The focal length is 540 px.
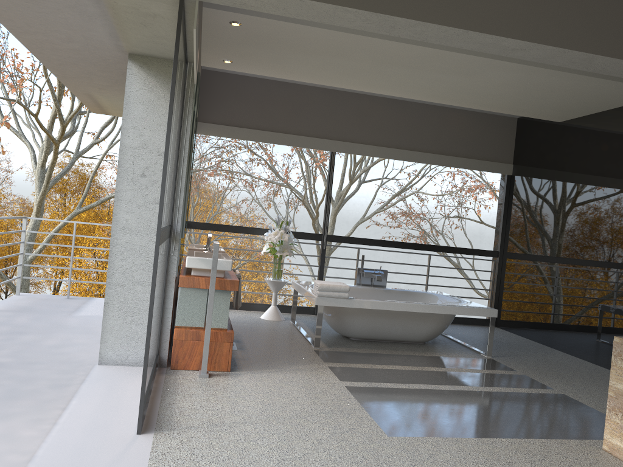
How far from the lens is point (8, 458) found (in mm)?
2439

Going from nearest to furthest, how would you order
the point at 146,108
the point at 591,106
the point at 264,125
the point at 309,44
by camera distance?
the point at 146,108 < the point at 309,44 < the point at 591,106 < the point at 264,125

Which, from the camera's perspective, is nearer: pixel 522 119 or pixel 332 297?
pixel 332 297

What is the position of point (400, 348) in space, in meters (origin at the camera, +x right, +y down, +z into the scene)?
(0.92, 1.25, 5.64)

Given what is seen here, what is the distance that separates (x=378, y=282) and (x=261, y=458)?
4254 mm

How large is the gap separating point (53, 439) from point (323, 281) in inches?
123

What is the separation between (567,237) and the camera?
6.42 metres

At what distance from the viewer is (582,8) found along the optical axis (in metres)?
3.04

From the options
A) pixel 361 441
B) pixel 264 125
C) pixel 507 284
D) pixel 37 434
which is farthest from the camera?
pixel 507 284

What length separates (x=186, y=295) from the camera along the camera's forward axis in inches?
162

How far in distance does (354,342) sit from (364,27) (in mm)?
3567

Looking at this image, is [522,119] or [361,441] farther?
[522,119]

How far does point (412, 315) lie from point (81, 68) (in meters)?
3.92

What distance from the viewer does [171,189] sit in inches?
145

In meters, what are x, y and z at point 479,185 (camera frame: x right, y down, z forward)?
(5.97, -1.50, 19.16)

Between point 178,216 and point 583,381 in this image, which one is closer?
point 178,216

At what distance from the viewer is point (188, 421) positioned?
3.08 meters

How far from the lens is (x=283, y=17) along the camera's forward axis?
431 cm

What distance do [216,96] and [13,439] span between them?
498cm

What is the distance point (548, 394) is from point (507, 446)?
1.47 meters

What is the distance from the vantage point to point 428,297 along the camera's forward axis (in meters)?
6.57

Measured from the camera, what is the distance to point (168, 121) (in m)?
2.82

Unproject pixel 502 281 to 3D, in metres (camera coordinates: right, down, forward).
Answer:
(2.71, 0.76, 7.67)
